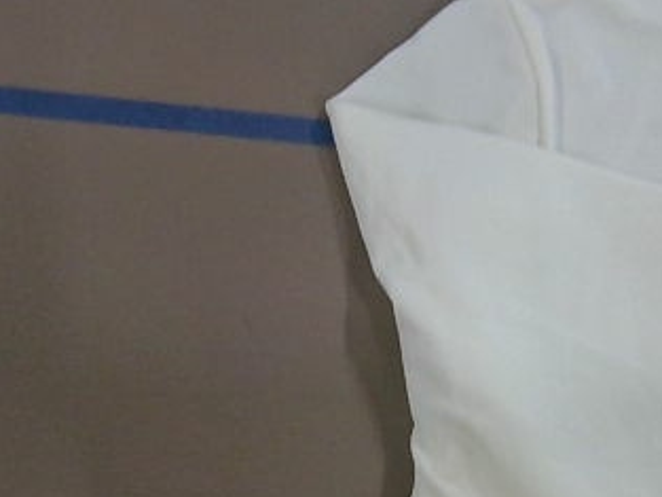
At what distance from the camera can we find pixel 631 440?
0.34 meters

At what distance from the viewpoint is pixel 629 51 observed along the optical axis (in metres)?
0.37

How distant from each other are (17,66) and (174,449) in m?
0.15

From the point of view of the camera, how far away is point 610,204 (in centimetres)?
35.6

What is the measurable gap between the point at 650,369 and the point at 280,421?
12.9cm

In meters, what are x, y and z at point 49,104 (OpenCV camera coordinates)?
(-0.100, -0.051, 0.349)

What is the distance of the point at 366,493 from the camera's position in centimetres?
33.0

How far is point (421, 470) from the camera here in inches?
13.03

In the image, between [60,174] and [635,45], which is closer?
[60,174]

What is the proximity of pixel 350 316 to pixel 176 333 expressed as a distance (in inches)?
2.38

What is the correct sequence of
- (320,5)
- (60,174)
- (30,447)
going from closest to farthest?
(30,447), (60,174), (320,5)

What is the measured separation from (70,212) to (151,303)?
0.04 m

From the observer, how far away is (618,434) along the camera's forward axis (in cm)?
33.9

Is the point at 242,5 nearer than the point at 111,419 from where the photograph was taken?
No

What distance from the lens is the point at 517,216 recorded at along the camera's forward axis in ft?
1.15

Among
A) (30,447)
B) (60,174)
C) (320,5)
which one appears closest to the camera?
(30,447)

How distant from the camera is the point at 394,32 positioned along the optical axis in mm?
369

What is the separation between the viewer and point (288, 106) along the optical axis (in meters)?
0.36

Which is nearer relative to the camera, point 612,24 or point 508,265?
point 508,265

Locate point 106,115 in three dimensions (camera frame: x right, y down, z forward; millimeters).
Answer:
(-80, -48, 350)

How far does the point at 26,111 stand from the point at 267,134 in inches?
3.39

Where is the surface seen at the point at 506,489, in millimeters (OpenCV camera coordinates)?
(59, 81, 332)

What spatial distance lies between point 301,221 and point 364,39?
0.07 metres
